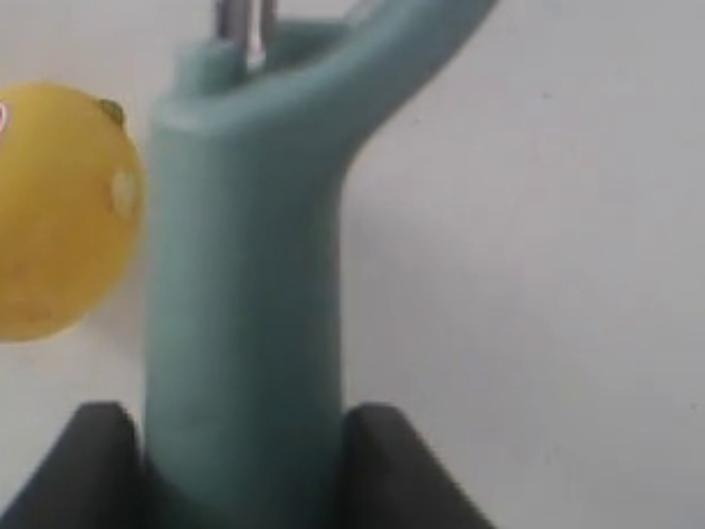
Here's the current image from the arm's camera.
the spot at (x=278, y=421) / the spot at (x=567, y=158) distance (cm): 20
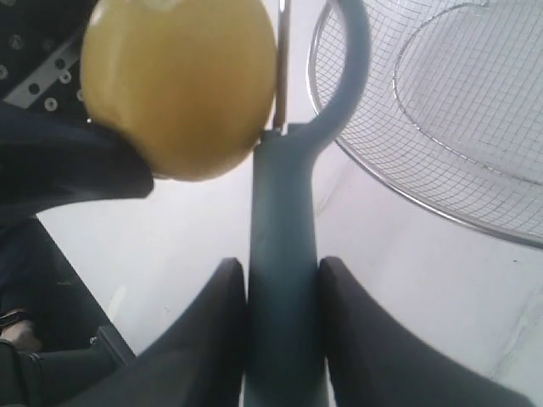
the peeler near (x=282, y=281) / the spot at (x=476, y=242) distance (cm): 24
